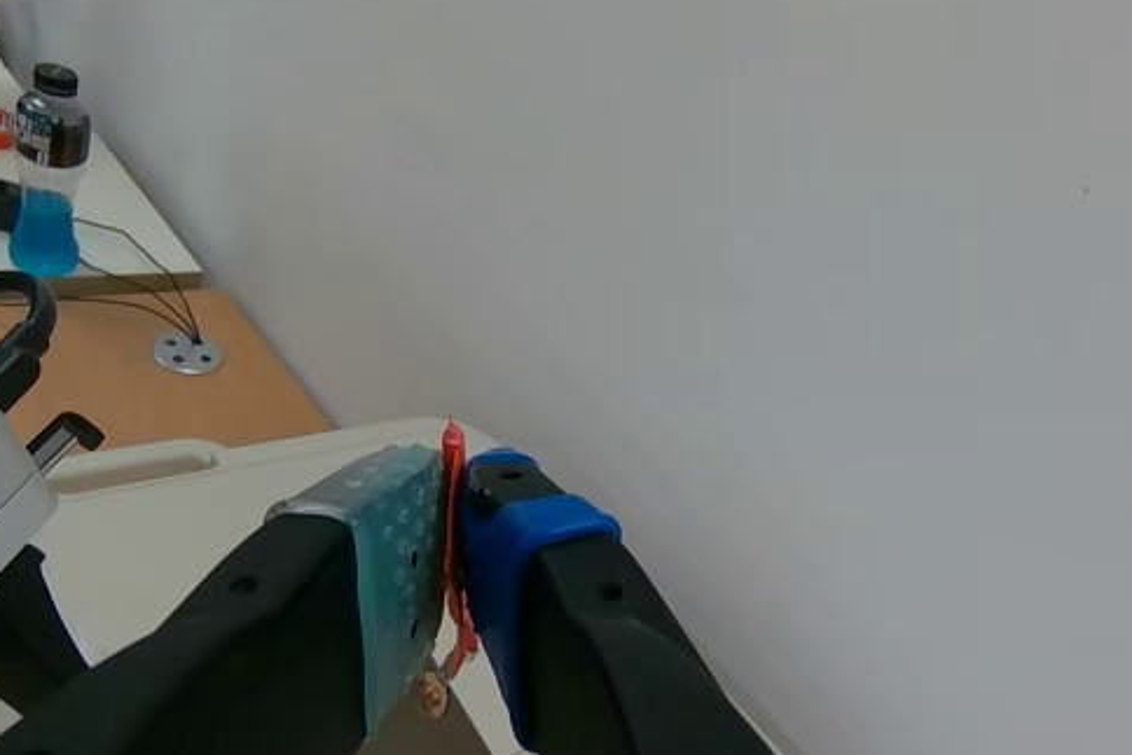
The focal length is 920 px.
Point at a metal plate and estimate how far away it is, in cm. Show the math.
Position in the image: (192, 358)
Edges: (154, 343), (218, 365)
Size in pixels = √((218 − 154)² + (365 − 343)²) = 68 px
True size ≈ 7.3 cm
Distance = focal length × true size / size in pixels = 920 × 7.3 / 68 = 98.8 cm
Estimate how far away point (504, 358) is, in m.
0.812
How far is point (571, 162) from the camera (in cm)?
71.3
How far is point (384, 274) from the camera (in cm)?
90.4
